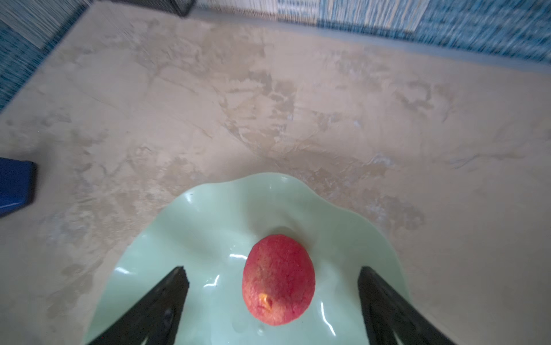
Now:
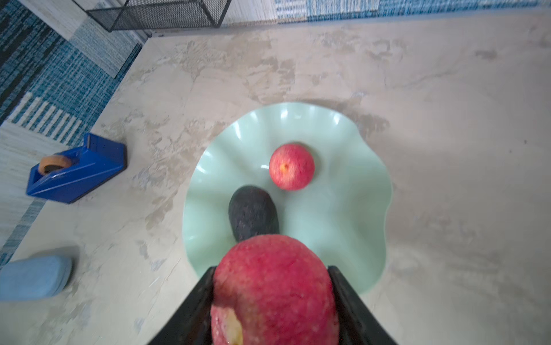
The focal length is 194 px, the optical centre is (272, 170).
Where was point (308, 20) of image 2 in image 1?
[318, 25]
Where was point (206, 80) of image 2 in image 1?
[168, 84]
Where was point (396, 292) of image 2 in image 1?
out of view
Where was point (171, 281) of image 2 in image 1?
out of view
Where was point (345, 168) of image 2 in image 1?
hidden
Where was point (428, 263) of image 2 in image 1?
out of view
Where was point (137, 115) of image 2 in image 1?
[62, 118]
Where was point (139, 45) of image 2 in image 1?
[84, 6]
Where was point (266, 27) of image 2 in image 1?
[261, 23]
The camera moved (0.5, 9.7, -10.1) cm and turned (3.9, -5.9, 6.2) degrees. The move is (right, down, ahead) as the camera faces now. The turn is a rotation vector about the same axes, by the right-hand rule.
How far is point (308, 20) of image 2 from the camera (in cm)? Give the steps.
Match in image 1: (318, 25)
Lens distortion: small, but non-square pixels can throw off triangulation
Estimated depth: about 40.8 cm
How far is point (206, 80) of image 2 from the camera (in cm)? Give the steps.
Match in image 1: (168, 84)
Lens distortion: small, but non-square pixels can throw off triangulation
Estimated depth: about 41.3 cm
